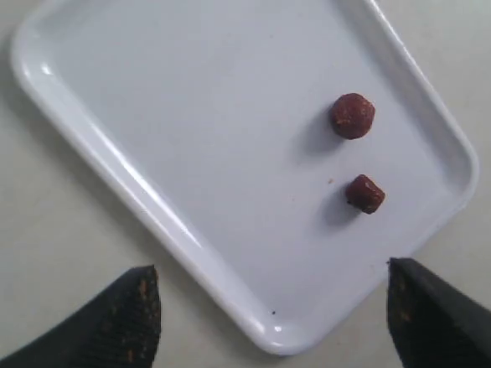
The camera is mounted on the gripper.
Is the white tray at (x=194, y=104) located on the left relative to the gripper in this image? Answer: Yes
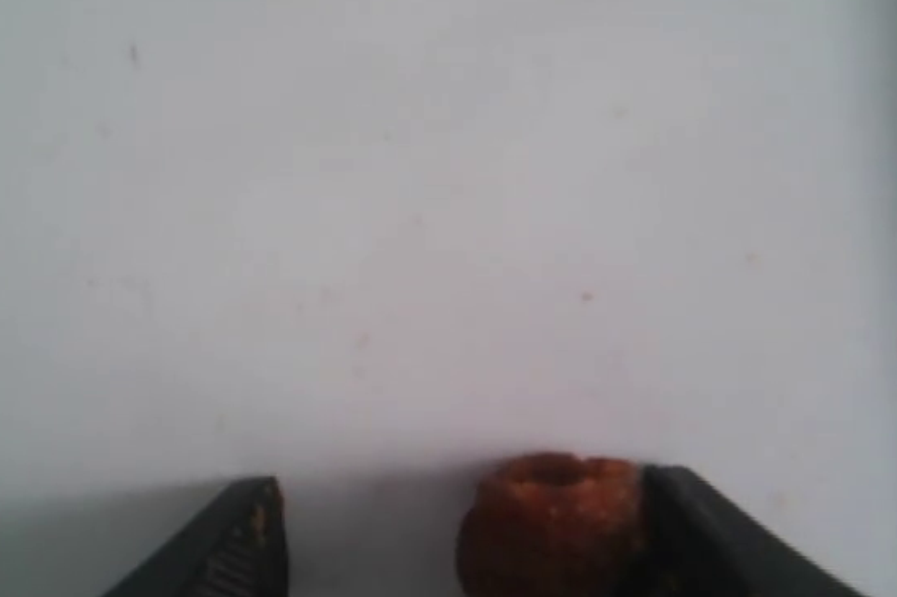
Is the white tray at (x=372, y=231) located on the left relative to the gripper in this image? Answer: Yes
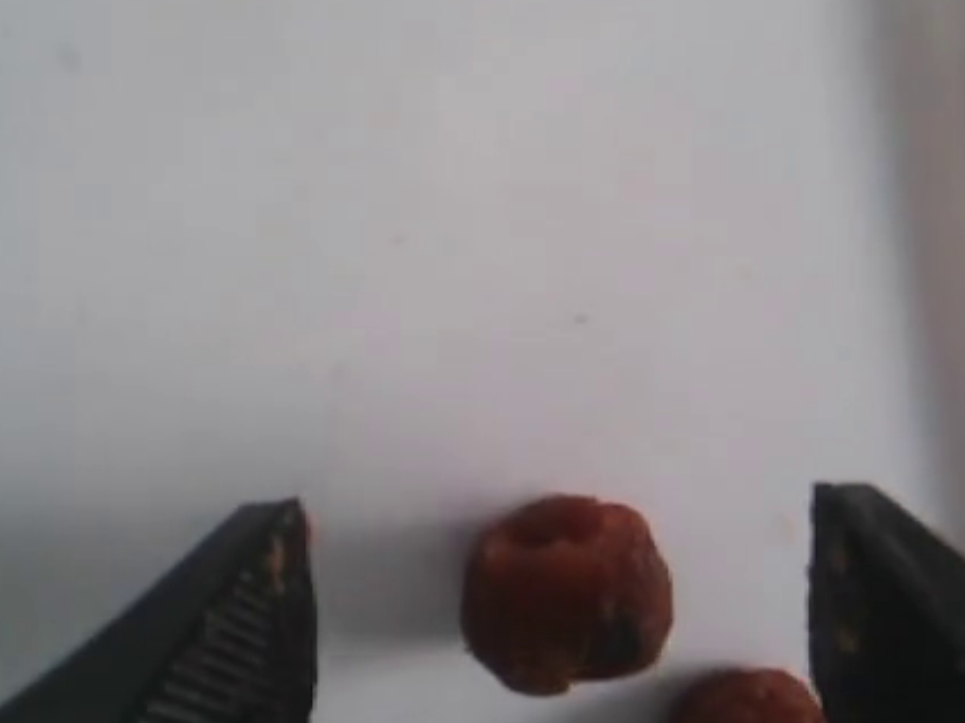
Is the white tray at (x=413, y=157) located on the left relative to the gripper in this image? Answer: Yes
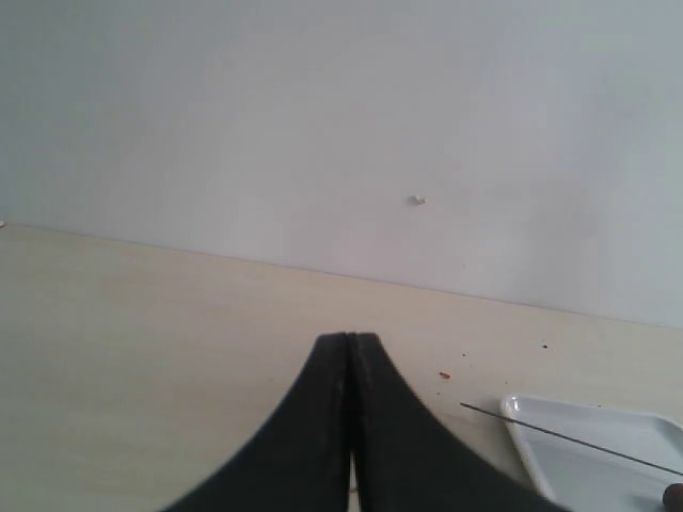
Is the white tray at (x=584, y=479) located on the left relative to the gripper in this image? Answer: No
